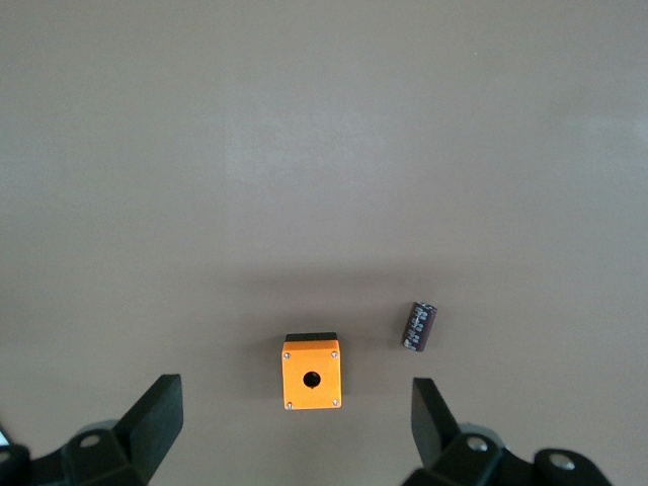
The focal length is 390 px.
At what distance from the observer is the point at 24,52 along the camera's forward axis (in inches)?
19.04

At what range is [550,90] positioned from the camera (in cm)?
50.8

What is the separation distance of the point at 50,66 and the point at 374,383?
23.37 inches

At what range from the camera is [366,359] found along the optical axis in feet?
1.80

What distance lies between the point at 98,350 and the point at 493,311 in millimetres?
550

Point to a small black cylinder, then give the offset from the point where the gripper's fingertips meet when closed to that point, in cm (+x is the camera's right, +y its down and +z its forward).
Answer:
(420, 327), offset (13.6, 5.0, 35.6)

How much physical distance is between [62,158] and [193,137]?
17.3 cm

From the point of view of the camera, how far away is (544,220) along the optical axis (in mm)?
530

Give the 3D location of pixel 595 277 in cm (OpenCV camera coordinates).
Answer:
(37.7, 4.7, 54.3)

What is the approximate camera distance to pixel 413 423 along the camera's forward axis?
0.14 meters

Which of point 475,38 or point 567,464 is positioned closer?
point 567,464

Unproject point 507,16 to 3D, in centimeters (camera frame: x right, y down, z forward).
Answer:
(23.1, -29.1, 49.5)

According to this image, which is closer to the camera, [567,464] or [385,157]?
[567,464]

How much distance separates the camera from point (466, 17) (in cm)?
49.4

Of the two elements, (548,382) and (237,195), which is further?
(548,382)

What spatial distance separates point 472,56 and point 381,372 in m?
0.44

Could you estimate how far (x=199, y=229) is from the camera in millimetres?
519

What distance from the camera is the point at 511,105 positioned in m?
0.51
